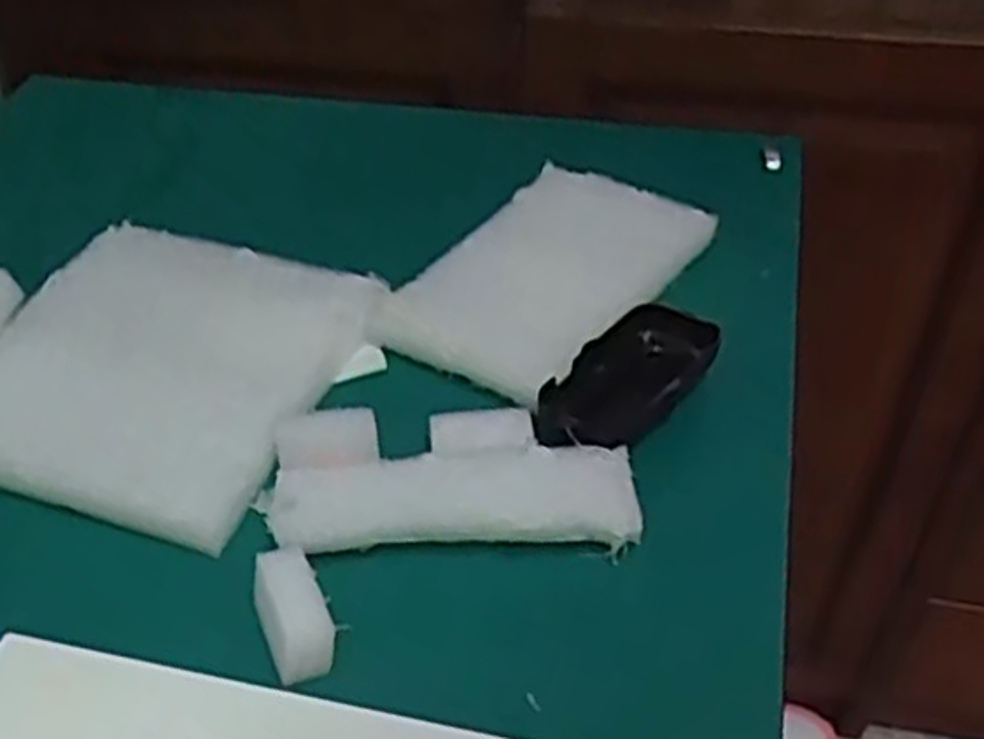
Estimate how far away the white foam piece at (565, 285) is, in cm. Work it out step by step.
Opposite edges: (371, 336), (716, 218)
Physical size ≈ 21.2 cm
Size in the image = √((716 - 371)² + (336 - 218)²) = 365 px
Focal length ≈ 1120 px
Distance = focal length × physical size / size in the image = 1120 × 21.2 / 365 = 65.1 cm
